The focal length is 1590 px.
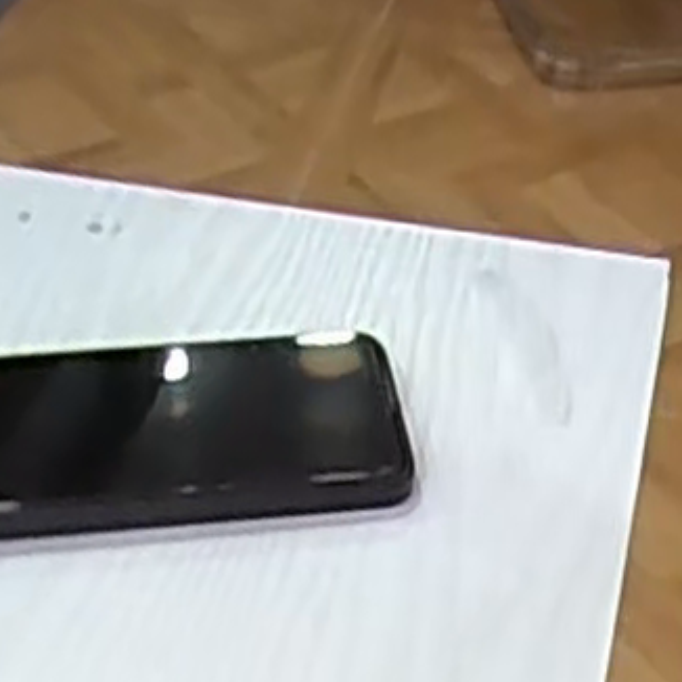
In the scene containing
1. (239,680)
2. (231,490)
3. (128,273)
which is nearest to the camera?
(239,680)

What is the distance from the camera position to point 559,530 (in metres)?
0.453

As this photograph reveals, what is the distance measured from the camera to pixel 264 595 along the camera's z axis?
1.444ft

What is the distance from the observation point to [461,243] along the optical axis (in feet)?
1.859

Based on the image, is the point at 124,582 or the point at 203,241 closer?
the point at 124,582

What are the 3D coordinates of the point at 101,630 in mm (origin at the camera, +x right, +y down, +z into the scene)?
(-65, 79, 429)

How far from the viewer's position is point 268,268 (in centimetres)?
57.4

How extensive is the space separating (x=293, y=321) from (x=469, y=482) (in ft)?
0.361

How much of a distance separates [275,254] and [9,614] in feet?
0.630

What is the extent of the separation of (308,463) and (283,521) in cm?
2.2

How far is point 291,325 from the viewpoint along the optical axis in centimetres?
55.4

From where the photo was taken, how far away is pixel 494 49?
2227 millimetres

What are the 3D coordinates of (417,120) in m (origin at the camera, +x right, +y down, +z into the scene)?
(0.104, -0.297, 2.193)

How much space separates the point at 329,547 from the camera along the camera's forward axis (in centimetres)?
45.2

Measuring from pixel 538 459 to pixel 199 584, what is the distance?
0.361 feet

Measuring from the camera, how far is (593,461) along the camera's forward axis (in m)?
0.473

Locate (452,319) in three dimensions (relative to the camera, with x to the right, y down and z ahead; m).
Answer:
(0.038, -0.007, 0.535)

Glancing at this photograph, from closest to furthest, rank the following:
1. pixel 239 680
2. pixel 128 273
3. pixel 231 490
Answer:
1. pixel 239 680
2. pixel 231 490
3. pixel 128 273

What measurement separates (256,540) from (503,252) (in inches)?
6.36

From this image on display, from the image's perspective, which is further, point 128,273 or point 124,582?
point 128,273

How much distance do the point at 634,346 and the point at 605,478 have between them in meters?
0.062

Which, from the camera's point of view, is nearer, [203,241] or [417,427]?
[417,427]

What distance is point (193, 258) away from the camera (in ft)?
1.919
